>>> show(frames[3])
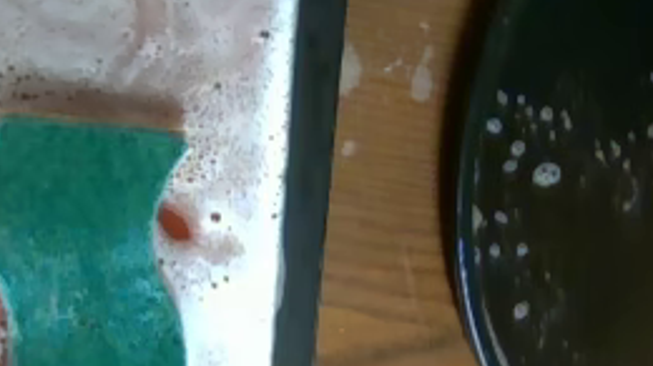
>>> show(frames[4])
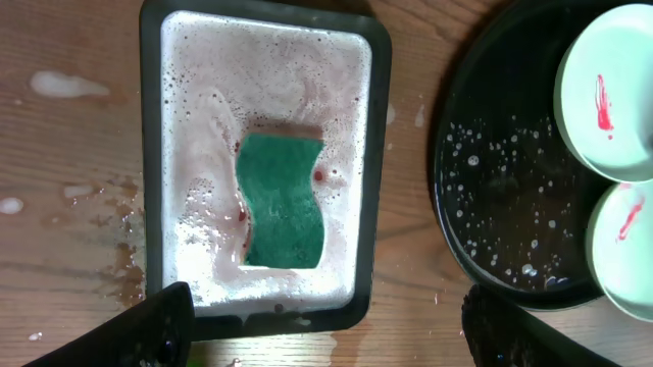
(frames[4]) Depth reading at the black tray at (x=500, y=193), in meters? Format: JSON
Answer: {"estimate_m": 0.358}
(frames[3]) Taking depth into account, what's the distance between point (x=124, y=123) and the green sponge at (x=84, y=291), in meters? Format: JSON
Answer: {"estimate_m": 0.062}
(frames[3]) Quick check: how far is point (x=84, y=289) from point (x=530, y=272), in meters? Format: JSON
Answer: {"estimate_m": 0.193}
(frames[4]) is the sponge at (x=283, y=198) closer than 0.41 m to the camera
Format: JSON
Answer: {"estimate": true}
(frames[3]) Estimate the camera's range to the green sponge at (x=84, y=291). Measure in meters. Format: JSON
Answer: {"estimate_m": 0.266}
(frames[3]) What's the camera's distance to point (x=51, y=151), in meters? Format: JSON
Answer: {"estimate_m": 0.260}
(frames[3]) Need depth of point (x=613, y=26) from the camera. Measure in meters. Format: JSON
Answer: {"estimate_m": 0.366}
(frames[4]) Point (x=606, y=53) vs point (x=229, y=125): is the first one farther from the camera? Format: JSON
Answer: {"estimate": true}
